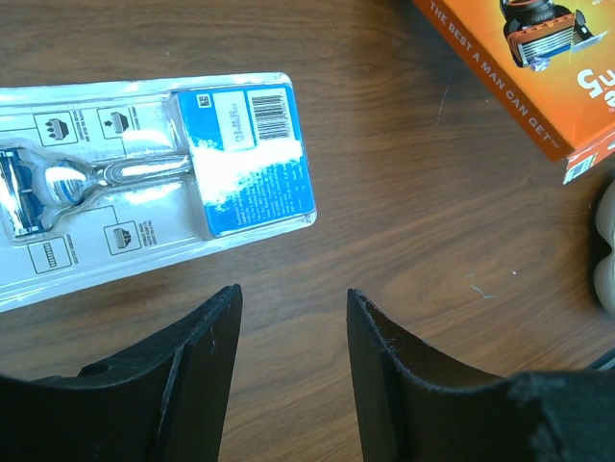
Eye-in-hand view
Which way in the image would the white-and-blue blister razor pack at (129, 178) need to slide to cover the orange pack at (543, 53), left or right?
a. left b. right
Answer: b. right
After applying np.flipud to the image, which would appear lower, the white-and-blue blister razor pack at (129, 178) or the orange pack at (543, 53)?
a. the orange pack b. the white-and-blue blister razor pack
Answer: a. the orange pack
Suppose each object is pasted where the other one was. Is the white-and-blue blister razor pack at (129, 178) now to the left or right of the orange pack at (543, 53)?
a. right b. left
Answer: a. right
Suppose the wrist-camera picture is spun 180 degrees. Of the orange pack at (543, 53) or the white-and-blue blister razor pack at (129, 178), which ends up closer to the image's top?
a. the orange pack b. the white-and-blue blister razor pack
Answer: b. the white-and-blue blister razor pack
